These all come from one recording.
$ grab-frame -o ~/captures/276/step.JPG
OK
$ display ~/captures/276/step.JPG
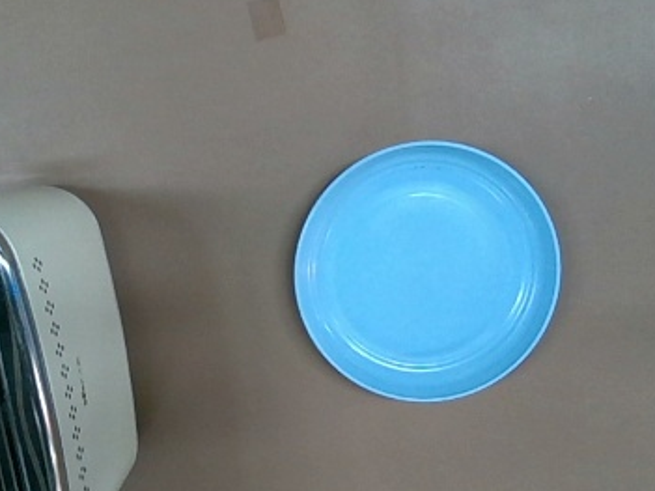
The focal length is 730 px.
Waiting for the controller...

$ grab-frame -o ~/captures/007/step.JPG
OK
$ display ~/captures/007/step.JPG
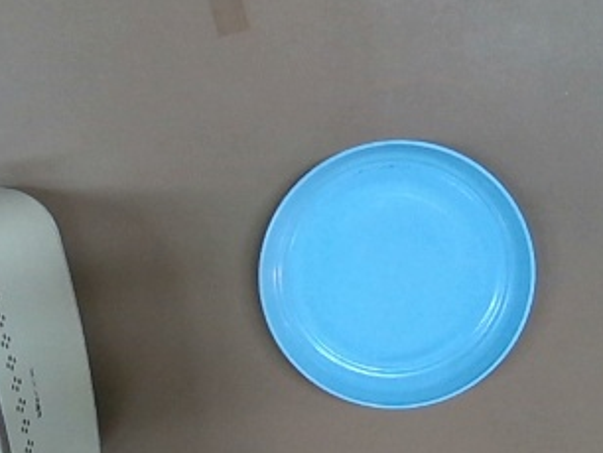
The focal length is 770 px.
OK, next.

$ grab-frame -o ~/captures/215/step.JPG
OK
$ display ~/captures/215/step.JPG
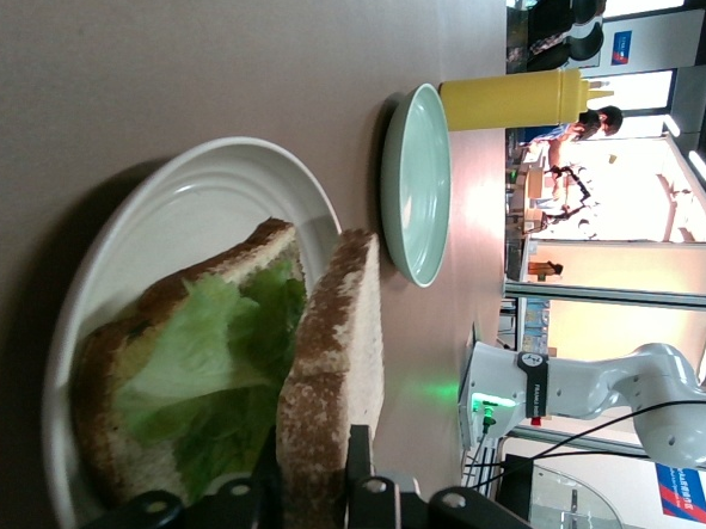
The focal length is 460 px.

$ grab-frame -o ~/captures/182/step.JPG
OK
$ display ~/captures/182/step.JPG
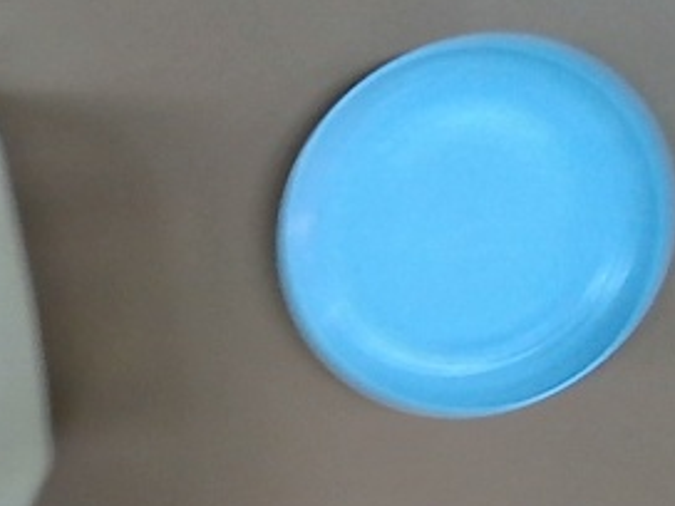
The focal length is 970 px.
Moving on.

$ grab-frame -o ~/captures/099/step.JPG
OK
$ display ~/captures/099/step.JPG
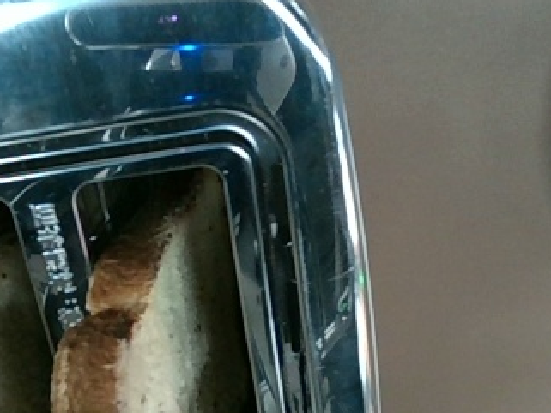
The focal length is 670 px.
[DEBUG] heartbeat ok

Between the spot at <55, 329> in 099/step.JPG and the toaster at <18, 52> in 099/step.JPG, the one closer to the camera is the toaster at <18, 52> in 099/step.JPG.
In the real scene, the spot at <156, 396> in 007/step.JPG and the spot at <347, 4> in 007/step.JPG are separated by 33.0 centimeters, point to point.
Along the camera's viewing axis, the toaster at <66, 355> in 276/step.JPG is 43.1 centimeters out.
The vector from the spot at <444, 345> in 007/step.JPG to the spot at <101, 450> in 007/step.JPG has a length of 28.3 centimeters.
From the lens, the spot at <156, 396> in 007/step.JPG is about 59.4 centimeters away.
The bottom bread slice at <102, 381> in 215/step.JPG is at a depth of 15.0 centimeters.
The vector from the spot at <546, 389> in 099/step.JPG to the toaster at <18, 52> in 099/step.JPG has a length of 36.8 centimeters.
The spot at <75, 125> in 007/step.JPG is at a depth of 56.3 centimeters.
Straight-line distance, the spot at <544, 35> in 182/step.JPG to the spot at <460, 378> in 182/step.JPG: 18.4 centimeters.
